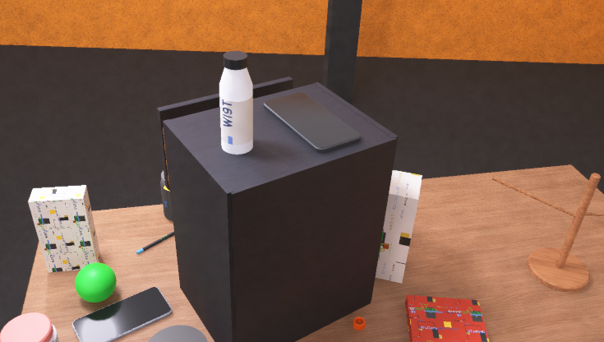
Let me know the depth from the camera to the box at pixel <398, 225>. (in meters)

Roughly 0.975 metres from the viewpoint.

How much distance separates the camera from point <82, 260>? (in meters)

It's roughly 1.025 metres from the lens.

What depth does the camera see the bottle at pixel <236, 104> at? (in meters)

The depth is 0.713 metres.

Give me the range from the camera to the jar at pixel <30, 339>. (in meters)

Depth: 0.746 metres.

